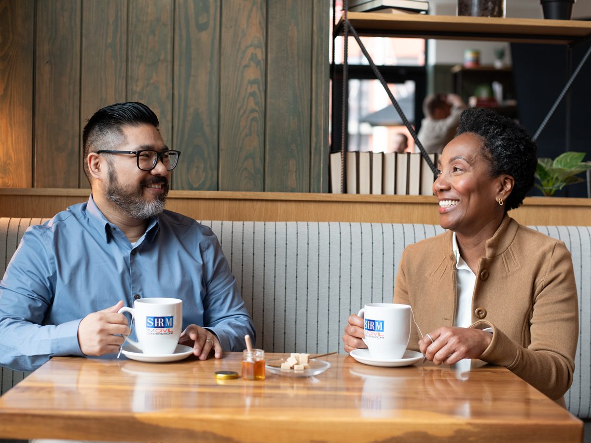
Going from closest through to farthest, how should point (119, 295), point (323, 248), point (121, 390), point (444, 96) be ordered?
point (121, 390) < point (119, 295) < point (323, 248) < point (444, 96)

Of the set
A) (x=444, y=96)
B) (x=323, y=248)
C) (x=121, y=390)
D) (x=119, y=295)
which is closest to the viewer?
(x=121, y=390)

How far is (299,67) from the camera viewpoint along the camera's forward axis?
7.40 feet

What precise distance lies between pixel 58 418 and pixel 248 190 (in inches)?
57.5

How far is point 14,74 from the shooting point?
2147 millimetres

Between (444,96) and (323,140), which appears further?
(444,96)

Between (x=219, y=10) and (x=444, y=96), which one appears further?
(x=444, y=96)

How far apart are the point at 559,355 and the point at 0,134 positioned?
1.86m

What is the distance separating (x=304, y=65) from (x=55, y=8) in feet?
2.88

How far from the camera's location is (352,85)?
6328mm

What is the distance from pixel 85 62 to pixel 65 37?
108 mm

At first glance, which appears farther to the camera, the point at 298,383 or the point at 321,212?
the point at 321,212

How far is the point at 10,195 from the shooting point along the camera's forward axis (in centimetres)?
210

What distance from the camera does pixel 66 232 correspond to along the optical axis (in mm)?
1563

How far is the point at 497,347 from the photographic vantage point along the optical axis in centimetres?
124

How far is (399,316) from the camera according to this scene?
117 centimetres

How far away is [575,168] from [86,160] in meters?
1.63

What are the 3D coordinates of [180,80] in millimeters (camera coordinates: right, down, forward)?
(-403, -493, 2206)

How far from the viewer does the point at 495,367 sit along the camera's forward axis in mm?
1257

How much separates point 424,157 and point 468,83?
4296 millimetres

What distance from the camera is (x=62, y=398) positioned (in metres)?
0.92

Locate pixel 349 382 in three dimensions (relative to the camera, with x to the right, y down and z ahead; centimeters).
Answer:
(9, 27, 107)

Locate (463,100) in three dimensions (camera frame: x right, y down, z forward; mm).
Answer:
(1588, -1144, 6023)
